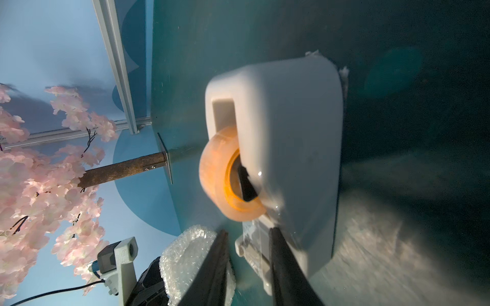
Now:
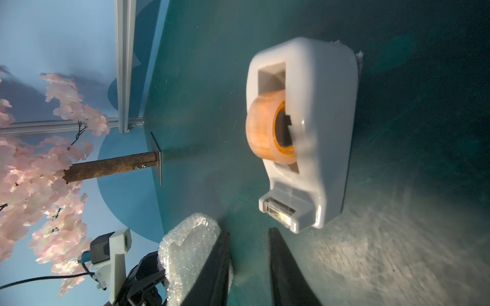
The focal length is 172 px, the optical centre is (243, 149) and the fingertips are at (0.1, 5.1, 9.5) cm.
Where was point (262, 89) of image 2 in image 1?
[222, 124]
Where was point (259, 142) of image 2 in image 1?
[212, 191]
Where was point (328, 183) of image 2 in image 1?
[307, 236]
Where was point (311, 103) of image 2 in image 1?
[266, 154]
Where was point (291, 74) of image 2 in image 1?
[240, 116]
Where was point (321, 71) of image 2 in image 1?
[278, 111]
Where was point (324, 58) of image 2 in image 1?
[284, 90]
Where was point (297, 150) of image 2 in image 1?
[261, 202]
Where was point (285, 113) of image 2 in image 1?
[240, 161]
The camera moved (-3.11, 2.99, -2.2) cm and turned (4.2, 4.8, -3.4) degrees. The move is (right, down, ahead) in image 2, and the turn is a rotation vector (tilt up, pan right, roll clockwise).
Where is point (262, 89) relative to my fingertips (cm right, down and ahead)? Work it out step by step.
Same point in image 1: (222, 124)
Lens distortion: small
Corrected for the turn = (222, 124) rotated by (-4.2, -4.8, 3.4) degrees = (209, 135)
Parallax in x = 209 − 262 = -53 px
Pixels from centre = 209 − 243 = -34 px
Depth = (focal length × move right − pixels from centre × move ahead) / parallax = (172 × (-3.11) − (-34) × (-2.2)) / (-53) = (-534.92 − 74.8) / (-53) = -609.72 / (-53) = 11.5 cm
Right of the camera ≈ 1.3 cm
Down from the camera ≈ -3.7 cm
From the fingertips = (right, down, depth) − fingertips = (1.3, -3.7, 11.5) − (0.1, 5.1, 9.5) = (1.2, -8.8, 2.0) cm
Would the fingertips close on that exact spot? no
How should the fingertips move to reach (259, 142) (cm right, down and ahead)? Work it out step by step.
Same point in image 1: (212, 191)
Lens distortion: small
Corrected for the turn = (212, 191) rotated by (-4.2, -4.8, 3.4) degrees = (193, 203)
Parallax in x = 193 − 259 = -66 px
Pixels from centre = 193 − 243 = -50 px
Depth = (focal length × move right − pixels from centre × move ahead) / parallax = (172 × (-3.11) − (-50) × (-2.2)) / (-66) = (-534.92 − 110) / (-66) = -644.92 / (-66) = 9.8 cm
Right of the camera = (x − centre x) × depth / focal length = (259 − 243) × 9.8 / 172 = 0.9 cm
Down from the camera = (y − centre y) × depth / focal length = (142 − 149) × 9.8 / 172 = -0.4 cm
From the fingertips = (right, down, depth) − fingertips = (0.9, -0.4, 9.8) − (0.1, 5.1, 9.5) = (0.8, -5.5, 0.3) cm
Would the fingertips close on that exact spot? no
